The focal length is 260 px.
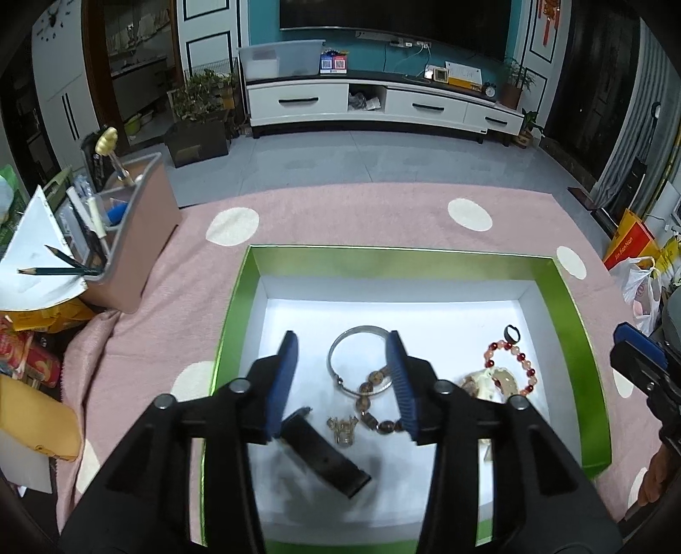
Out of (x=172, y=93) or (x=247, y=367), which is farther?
(x=172, y=93)

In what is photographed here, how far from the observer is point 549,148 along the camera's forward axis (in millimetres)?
1802

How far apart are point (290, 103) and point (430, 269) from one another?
1.531 m

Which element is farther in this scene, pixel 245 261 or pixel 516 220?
pixel 516 220

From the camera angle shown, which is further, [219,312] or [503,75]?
[503,75]

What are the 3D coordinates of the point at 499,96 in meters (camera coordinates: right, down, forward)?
(1.311, -1.429, 1.502)

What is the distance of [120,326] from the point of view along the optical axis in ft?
0.674

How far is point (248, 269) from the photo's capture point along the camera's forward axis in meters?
0.182

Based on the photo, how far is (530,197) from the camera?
1.257ft

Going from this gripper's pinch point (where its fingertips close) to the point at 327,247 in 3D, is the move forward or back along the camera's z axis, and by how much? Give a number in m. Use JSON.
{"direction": "forward", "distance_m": 0.055}

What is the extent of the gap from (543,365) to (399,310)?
16.3 centimetres

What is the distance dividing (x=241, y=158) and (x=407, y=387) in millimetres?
1498

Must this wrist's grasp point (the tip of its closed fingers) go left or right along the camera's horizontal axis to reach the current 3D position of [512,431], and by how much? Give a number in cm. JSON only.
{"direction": "right", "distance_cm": 5.0}

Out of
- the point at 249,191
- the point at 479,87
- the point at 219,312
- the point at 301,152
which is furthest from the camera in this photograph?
the point at 479,87

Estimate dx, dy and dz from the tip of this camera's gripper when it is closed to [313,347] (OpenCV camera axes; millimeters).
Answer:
(-22, 29, 81)

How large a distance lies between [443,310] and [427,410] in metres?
0.181

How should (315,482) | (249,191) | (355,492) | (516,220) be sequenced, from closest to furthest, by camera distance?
(355,492), (315,482), (516,220), (249,191)

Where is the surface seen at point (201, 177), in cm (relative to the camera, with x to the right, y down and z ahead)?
(-73.6, -48.6, 118.1)

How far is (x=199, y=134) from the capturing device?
1184 mm

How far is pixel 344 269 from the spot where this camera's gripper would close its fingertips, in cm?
8.1

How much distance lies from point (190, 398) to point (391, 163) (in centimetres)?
137.1

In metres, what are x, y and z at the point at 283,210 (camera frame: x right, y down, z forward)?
(-0.072, -0.075, 0.319)

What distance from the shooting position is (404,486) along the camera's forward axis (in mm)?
139

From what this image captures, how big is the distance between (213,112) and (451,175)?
1.484 m

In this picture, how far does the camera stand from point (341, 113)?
140.9cm

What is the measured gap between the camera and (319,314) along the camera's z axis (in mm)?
230

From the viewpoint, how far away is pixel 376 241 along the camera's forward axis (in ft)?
0.966
